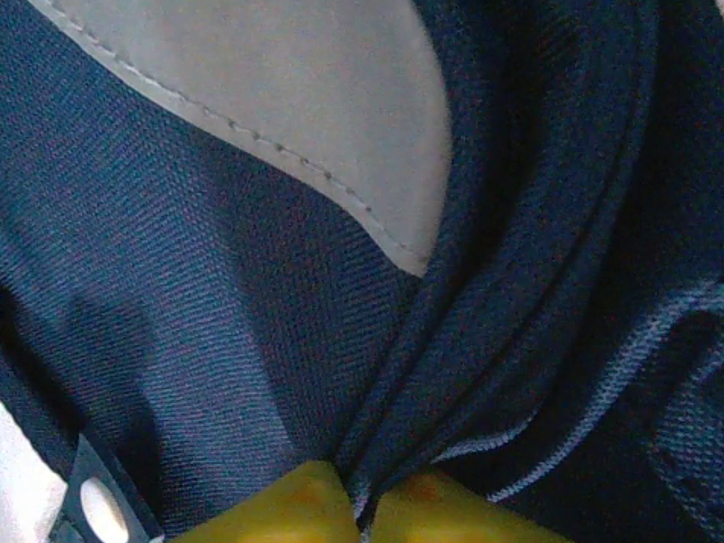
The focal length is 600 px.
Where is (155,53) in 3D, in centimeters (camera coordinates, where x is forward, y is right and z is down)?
(8.9, -3.1, -3.3)

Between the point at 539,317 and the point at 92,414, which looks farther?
the point at 92,414

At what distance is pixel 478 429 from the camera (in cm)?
8.7

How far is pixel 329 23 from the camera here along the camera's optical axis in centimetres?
8.0

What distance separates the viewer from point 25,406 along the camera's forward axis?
12.8 centimetres

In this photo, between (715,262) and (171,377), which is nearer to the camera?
(715,262)

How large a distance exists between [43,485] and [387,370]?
0.098m

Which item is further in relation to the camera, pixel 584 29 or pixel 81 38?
pixel 81 38

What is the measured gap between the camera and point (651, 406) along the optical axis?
0.261 feet

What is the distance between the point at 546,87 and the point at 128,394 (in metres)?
0.093

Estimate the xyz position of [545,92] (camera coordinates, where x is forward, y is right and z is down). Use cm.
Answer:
(7.5, 2.3, -2.2)

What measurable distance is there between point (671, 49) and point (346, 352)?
0.195 feet

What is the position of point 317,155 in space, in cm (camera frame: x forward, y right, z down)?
(8.5, -0.6, -1.6)

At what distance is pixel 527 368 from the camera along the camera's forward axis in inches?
3.27

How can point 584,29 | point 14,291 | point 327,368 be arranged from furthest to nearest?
point 14,291 > point 327,368 > point 584,29

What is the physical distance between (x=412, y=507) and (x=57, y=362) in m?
0.086

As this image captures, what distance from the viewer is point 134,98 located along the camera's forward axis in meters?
0.093

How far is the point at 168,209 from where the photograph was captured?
0.098 meters

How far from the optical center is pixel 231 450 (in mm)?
106

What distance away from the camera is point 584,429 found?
84 mm

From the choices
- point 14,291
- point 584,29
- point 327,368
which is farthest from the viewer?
point 14,291

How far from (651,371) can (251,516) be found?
0.056 meters
